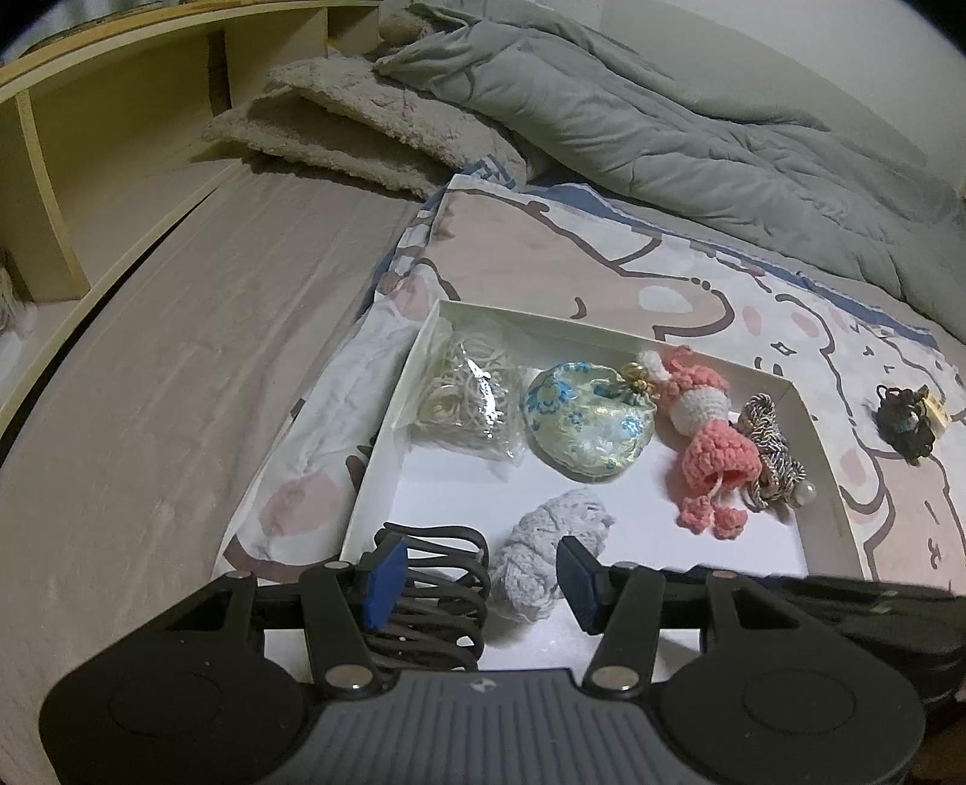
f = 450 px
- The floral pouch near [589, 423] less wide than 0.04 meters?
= no
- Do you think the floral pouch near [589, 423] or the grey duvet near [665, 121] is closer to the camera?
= floral pouch
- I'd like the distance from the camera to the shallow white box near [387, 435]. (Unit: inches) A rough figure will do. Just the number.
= 10
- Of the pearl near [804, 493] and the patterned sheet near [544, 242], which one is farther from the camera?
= patterned sheet
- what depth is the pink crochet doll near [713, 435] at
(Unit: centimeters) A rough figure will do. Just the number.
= 27
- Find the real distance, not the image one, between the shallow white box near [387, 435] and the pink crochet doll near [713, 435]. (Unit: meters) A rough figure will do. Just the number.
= 0.21
